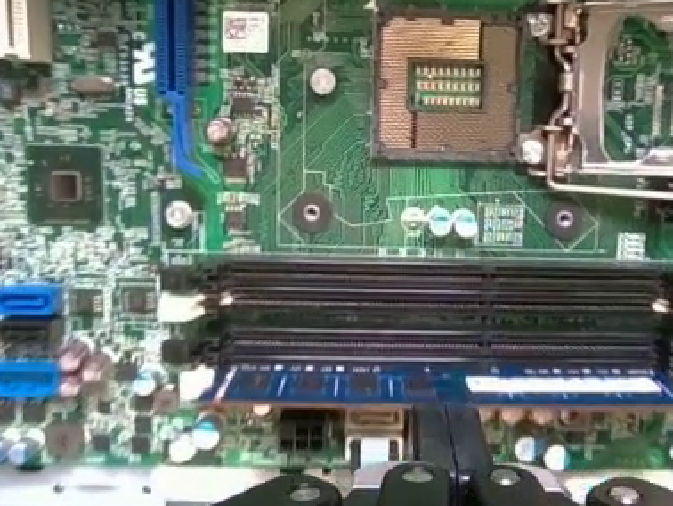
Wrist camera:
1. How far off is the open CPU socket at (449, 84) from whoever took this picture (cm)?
about 20.0 cm
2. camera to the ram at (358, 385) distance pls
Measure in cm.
about 19.7 cm
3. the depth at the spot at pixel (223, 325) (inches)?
about 8.2 in
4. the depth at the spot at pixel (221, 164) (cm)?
about 20.8 cm
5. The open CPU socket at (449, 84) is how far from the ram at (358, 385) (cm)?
about 8.9 cm
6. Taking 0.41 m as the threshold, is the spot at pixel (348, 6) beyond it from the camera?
no
